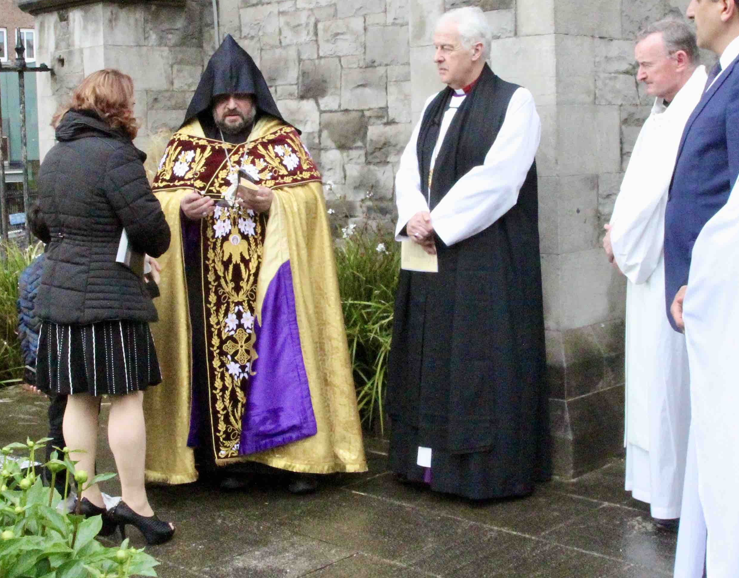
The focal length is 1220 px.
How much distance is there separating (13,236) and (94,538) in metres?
9.87

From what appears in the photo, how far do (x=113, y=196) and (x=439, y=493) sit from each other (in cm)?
189

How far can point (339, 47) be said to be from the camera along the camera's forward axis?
7.72 meters

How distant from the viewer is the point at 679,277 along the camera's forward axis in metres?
4.18

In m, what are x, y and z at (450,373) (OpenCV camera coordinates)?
(0.33, 0.34, 5.08)

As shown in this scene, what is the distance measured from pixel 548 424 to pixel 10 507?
339 cm

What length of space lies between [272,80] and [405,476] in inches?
146

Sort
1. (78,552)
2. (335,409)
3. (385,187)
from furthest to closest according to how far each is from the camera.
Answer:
(385,187) → (335,409) → (78,552)

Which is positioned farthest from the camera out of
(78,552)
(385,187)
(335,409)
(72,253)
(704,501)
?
(385,187)

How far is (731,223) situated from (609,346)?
285 cm

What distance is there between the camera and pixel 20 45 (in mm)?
7951

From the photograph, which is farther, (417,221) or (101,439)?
(101,439)

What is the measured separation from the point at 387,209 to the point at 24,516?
5.34 m

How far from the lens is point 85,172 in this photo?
14.4ft

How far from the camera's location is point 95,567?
220 centimetres

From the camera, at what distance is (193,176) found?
207 inches

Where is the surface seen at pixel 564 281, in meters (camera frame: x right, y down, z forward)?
(0.85, -0.04, 5.46)

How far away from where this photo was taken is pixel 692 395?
3.21 metres

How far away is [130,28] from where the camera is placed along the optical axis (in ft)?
26.4

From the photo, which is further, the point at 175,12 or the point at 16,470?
the point at 175,12

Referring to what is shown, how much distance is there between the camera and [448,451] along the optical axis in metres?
5.04

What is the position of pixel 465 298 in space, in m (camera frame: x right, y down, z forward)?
(0.39, 0.04, 5.05)

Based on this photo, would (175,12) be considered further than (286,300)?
Yes
